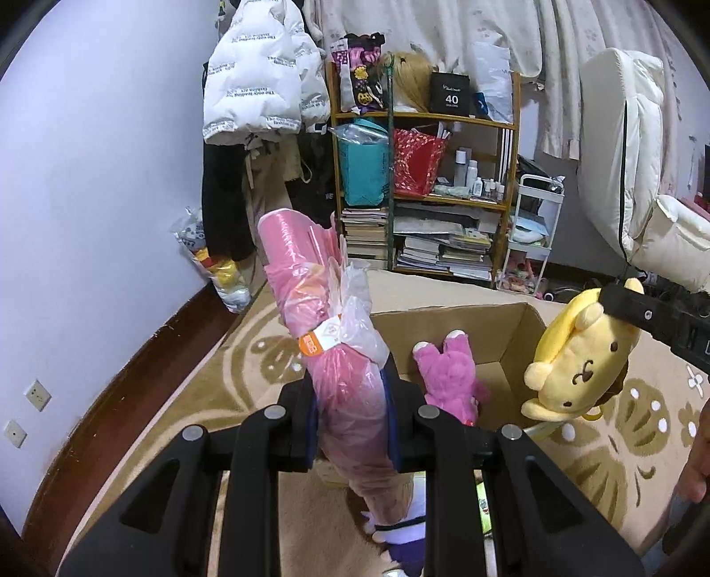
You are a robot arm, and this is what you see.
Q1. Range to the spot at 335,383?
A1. Roughly 0.085 metres.

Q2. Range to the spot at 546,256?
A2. Roughly 0.917 metres.

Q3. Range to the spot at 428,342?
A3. Roughly 0.287 metres.

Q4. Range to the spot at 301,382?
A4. Roughly 0.092 metres.

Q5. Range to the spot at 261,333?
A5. Roughly 0.436 metres.

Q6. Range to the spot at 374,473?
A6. Roughly 0.087 metres.

